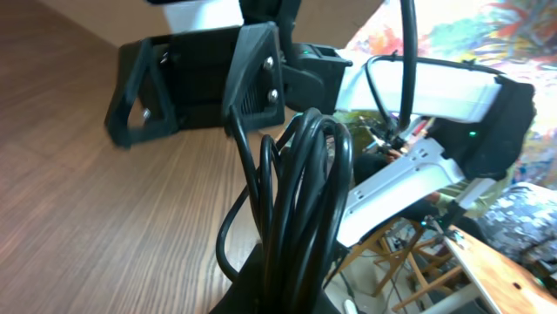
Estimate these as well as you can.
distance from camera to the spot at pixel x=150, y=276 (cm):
38
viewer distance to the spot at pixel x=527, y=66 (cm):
238
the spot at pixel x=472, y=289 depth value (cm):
136
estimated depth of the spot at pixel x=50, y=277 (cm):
31
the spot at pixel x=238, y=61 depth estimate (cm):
15
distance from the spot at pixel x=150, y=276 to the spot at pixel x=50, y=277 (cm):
11
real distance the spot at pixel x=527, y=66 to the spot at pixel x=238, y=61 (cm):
318
